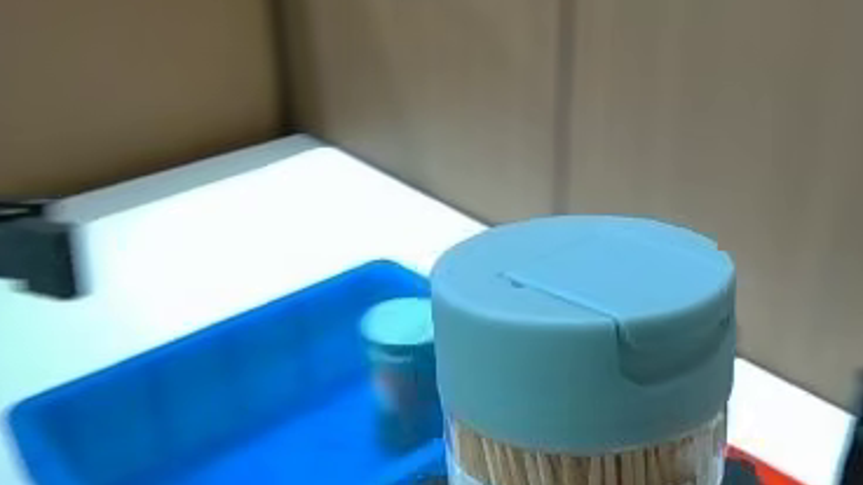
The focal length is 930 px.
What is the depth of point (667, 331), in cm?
12.4
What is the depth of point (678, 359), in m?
0.124
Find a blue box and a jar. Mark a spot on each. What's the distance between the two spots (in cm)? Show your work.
Blue box: pixel (221, 476), depth ≈ 51.7 cm
Jar: pixel (585, 329), depth ≈ 12.1 cm
Gap in the image plane ≈ 23.6 cm
Depth gap = 51.7 − 12.1 = 39.6 cm
Total distance = √(gap in the image plane² + depth gap²) = √(23.6² + 39.6²) = 46.1 cm
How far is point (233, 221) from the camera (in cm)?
79.3
